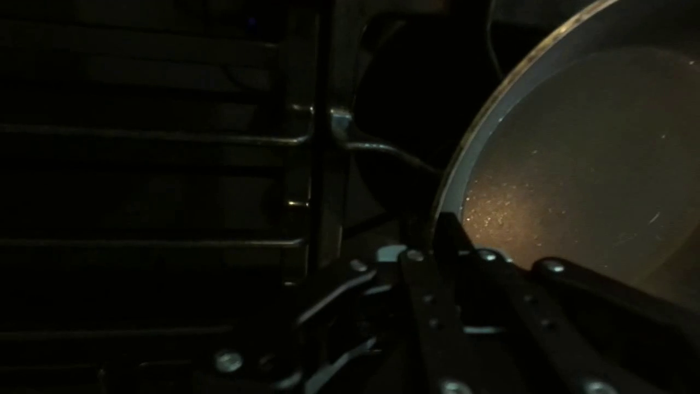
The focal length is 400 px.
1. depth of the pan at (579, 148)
Roughly 17.7 centimetres.
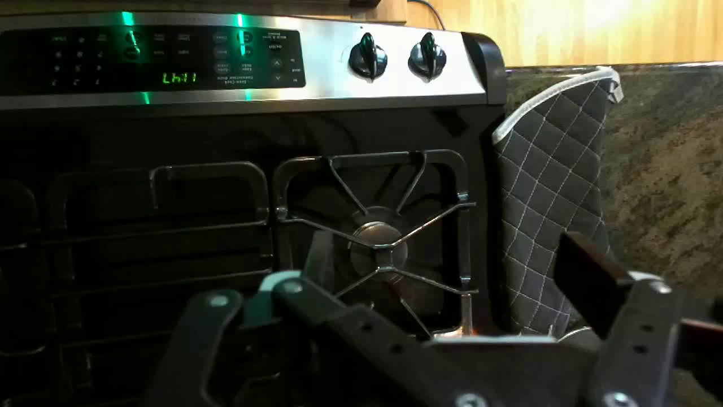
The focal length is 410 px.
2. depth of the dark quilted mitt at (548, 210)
Roughly 51.3 centimetres.
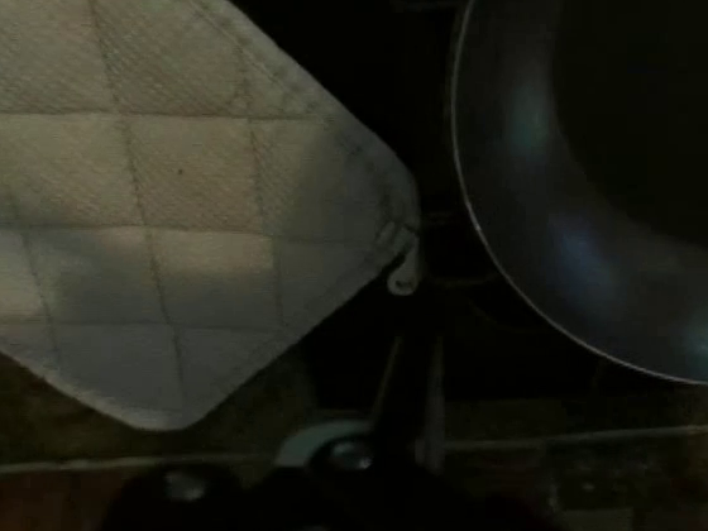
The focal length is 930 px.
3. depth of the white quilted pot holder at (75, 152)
Roughly 36.9 centimetres.
